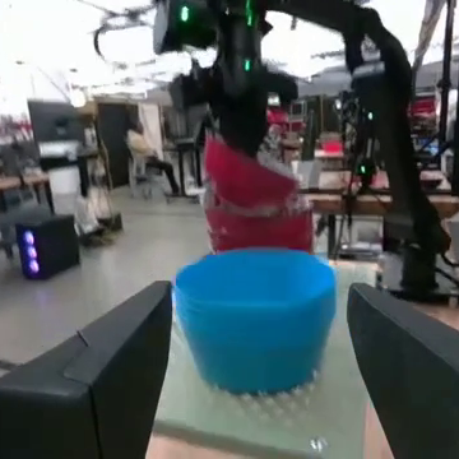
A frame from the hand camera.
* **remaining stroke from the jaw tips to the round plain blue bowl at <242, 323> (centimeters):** 12.7
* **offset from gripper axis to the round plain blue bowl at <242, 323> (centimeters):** left by 0.2, down by 8.6
